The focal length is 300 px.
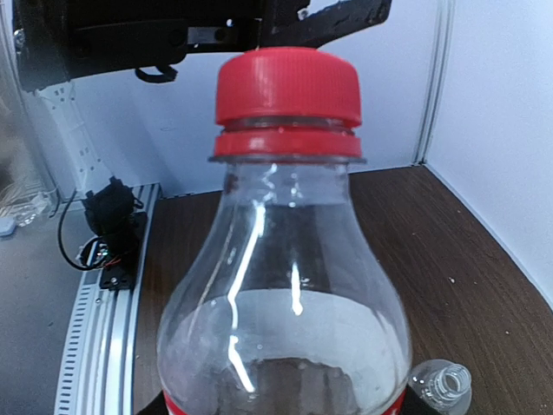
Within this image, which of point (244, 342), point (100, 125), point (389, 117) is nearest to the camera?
point (244, 342)

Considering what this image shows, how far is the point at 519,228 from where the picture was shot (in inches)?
18.19

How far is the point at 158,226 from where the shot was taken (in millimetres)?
573

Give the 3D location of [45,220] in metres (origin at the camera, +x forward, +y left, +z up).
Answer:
(0.584, 0.581, -0.033)

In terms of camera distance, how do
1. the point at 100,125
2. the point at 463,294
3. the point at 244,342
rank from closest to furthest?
the point at 244,342, the point at 463,294, the point at 100,125

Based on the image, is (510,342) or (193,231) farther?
(193,231)

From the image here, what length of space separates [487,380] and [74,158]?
0.689 metres

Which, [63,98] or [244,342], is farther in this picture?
[63,98]

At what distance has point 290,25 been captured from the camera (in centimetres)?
10.3

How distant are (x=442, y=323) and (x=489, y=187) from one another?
0.355 metres

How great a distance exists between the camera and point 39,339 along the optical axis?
34.7cm

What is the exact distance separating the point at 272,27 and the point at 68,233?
653 millimetres

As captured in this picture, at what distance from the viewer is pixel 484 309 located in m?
0.384

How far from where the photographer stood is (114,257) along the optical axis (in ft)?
1.584

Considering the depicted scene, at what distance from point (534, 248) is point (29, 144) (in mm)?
1121

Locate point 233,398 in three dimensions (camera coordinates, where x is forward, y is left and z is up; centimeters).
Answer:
(5.1, 0.9, -3.9)

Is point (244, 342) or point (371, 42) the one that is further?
point (371, 42)

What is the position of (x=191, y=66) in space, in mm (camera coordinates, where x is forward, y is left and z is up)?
(529, 172, 282)

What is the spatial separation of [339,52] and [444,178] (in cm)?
42.5

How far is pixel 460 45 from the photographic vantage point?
533 millimetres

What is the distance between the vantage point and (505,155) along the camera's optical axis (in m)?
0.481

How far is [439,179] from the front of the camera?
0.686m

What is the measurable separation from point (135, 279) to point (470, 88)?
0.804m
